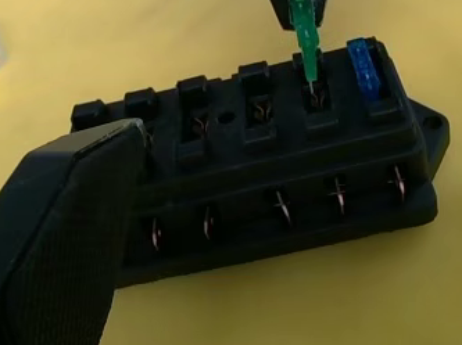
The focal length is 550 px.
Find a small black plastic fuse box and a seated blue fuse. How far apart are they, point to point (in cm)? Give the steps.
Small black plastic fuse box: pixel (268, 165), depth ≈ 12.9 cm
Seated blue fuse: pixel (366, 74), depth ≈ 13.4 cm
Gap across the image ≈ 3.2 cm
Depth gap = 13.4 − 12.9 = 0.5 cm
Distance = √(gap across the image² + depth gap²) = √(3.2² + 0.5²) = 3.2 cm
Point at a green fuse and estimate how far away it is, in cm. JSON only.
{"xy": [301, 4], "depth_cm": 13.3}
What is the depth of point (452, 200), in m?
0.142
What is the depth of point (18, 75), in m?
0.227
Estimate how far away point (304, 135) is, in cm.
13.2
